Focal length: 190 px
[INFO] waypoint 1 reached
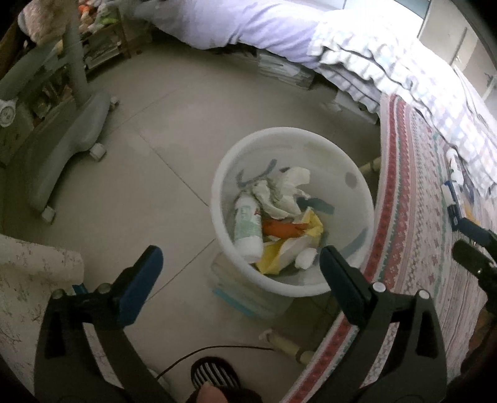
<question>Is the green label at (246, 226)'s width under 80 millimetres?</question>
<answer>Yes.</answer>
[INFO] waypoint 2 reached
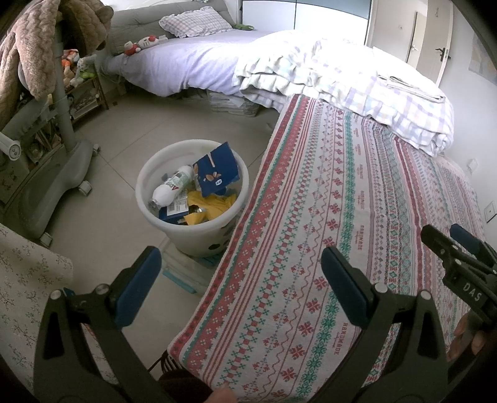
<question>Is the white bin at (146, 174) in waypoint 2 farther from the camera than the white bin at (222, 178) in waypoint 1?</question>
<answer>Yes.</answer>
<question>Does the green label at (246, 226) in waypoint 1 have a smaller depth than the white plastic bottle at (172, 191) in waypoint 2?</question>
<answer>Yes.</answer>
